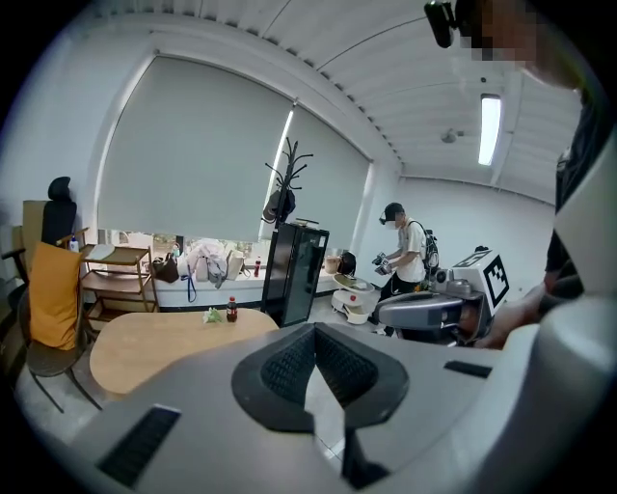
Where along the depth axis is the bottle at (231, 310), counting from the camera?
approx. 0.724 m

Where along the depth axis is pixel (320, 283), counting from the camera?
approx. 2.147 m

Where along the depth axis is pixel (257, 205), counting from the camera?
approx. 1.539 m

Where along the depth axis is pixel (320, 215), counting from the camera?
approx. 2.069 m

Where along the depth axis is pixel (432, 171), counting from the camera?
approx. 2.310 m

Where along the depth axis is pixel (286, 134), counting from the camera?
approx. 1.453 m

